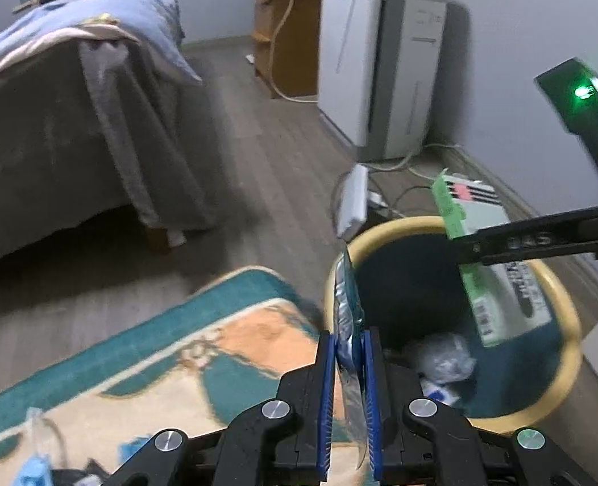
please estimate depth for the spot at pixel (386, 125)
95.0 centimeters

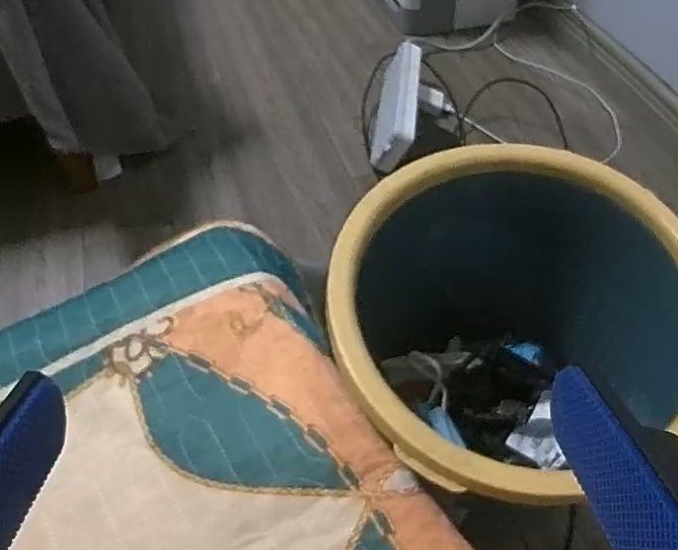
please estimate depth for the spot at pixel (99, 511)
30.0 centimeters

